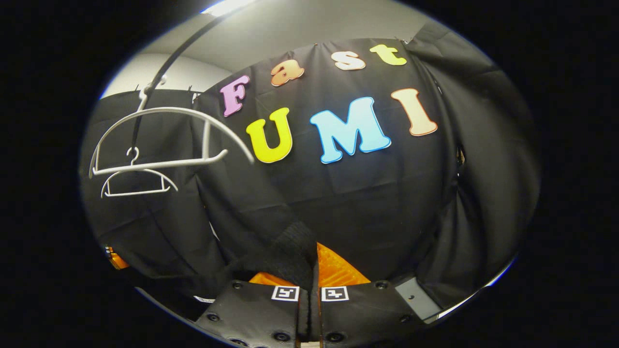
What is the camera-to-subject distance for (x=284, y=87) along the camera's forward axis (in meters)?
0.751

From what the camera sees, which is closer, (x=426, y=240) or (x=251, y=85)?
(x=426, y=240)

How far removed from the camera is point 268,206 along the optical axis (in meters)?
0.780

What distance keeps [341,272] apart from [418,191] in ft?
2.294

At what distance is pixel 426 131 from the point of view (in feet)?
1.787

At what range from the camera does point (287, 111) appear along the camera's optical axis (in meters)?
0.742

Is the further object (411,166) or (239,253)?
(239,253)

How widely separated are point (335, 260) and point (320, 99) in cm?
78.4

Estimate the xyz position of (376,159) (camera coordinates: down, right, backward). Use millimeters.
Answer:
(-92, 293, -635)

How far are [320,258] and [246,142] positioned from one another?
870mm

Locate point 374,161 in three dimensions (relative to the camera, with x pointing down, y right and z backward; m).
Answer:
(-0.083, 0.282, -0.638)

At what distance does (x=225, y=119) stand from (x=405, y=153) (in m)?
1.107

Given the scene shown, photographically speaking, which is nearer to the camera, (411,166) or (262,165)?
(411,166)

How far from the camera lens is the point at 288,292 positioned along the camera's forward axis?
0.194 feet

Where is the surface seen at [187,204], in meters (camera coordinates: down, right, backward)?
(0.196, -0.800, -0.764)

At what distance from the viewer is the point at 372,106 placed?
0.617 metres

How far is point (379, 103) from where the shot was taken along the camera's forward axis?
23.83 inches

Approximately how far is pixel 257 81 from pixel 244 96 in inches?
5.86

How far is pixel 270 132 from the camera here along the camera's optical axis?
2.562 ft

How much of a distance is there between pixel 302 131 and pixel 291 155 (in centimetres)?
14.5

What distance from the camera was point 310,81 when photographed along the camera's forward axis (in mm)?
702
